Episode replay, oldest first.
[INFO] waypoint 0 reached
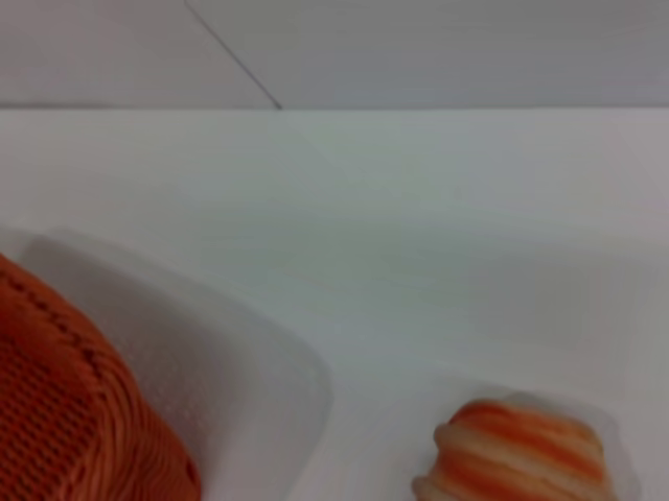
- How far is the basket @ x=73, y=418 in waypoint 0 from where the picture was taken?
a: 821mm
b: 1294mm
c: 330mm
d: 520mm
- c
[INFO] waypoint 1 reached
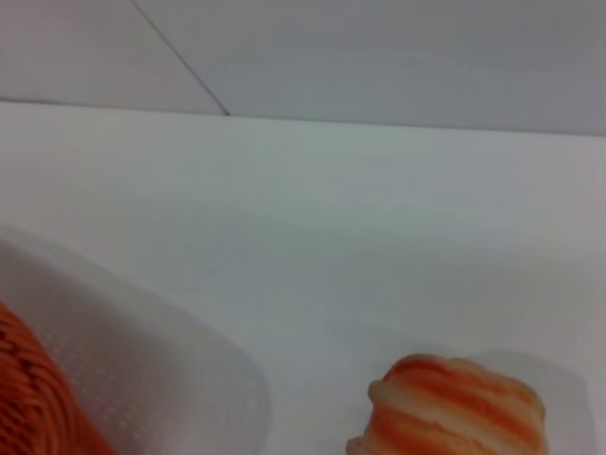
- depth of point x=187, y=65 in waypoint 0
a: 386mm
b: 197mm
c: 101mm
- a
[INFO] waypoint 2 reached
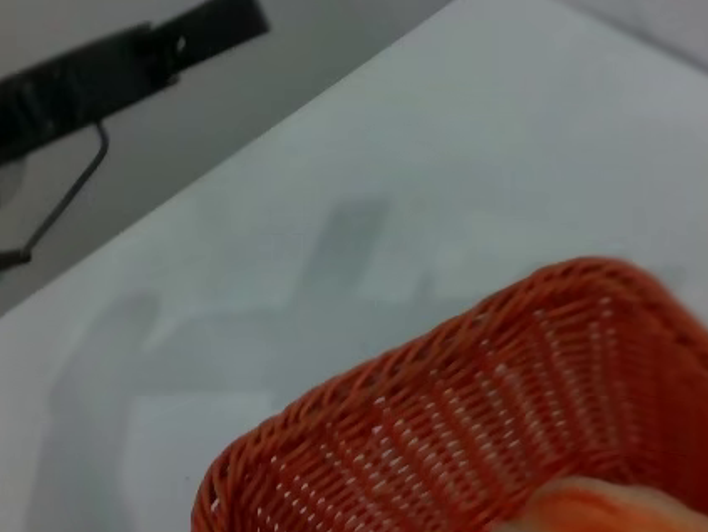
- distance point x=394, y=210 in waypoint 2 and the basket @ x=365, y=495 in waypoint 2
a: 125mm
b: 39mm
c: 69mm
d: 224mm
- d
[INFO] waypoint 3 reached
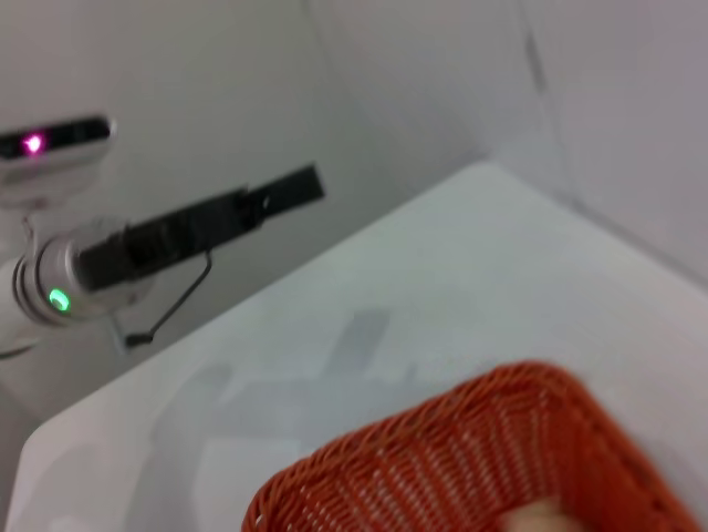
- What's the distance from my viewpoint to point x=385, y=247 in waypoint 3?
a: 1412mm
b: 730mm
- b
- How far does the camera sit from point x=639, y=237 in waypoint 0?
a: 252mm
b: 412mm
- a
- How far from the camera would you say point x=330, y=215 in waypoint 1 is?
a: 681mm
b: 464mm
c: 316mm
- c
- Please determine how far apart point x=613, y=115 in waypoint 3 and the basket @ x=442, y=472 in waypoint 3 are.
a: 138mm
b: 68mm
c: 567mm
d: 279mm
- d
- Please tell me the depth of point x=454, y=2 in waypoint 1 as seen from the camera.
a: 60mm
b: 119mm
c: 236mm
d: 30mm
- c
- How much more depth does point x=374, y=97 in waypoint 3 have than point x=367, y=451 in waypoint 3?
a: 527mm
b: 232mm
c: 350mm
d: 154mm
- a
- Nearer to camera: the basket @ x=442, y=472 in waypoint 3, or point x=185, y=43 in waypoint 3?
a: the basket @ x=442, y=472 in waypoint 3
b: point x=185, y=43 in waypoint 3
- a
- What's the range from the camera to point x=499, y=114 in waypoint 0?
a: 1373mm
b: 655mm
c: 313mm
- c
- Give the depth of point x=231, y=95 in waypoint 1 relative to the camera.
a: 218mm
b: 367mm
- b
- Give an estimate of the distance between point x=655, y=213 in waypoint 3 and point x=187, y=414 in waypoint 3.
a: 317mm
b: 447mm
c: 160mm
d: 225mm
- b
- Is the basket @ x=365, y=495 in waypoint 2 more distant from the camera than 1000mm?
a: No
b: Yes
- a
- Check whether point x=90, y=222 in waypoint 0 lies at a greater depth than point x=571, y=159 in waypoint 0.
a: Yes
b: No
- a
